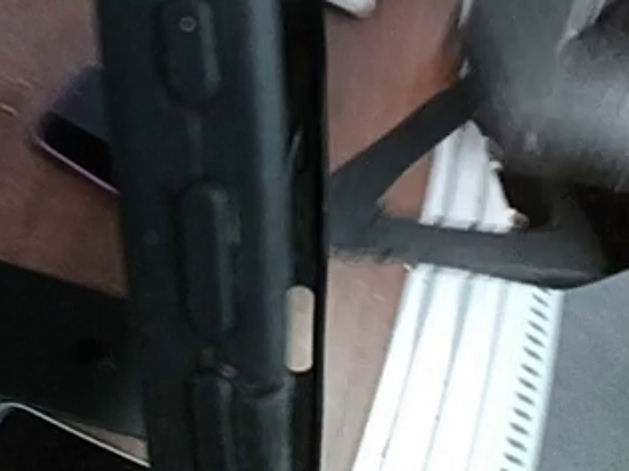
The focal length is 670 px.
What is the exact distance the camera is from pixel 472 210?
0.495m

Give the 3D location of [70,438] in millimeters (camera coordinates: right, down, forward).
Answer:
(-118, 103, 309)

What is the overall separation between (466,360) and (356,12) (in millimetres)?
287

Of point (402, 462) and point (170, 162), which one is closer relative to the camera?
point (170, 162)

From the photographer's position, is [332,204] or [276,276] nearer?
[276,276]

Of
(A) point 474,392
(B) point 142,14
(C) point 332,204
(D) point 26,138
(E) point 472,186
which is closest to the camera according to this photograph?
(B) point 142,14

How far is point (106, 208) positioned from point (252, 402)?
0.345 meters

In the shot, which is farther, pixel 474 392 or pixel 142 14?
pixel 474 392

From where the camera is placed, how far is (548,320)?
48.3 cm

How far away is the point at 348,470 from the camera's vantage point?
14.71 inches

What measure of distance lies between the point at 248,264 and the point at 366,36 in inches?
20.00

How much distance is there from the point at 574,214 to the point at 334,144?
0.998 feet

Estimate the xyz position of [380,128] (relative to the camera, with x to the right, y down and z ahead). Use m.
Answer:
(0.049, -0.077, 0.489)

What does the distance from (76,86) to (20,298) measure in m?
0.140

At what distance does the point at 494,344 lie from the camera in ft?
1.483

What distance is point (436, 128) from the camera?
6.54 inches

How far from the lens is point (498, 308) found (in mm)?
466

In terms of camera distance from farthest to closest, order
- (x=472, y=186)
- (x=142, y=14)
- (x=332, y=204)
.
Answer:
(x=472, y=186) > (x=332, y=204) > (x=142, y=14)

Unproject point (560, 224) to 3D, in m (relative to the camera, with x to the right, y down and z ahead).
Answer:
(0.063, -0.002, 0.166)

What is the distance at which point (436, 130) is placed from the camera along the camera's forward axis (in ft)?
0.545

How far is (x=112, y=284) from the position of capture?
1.168 feet

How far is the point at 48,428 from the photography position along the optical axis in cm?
30.7

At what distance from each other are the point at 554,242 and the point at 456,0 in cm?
49.9
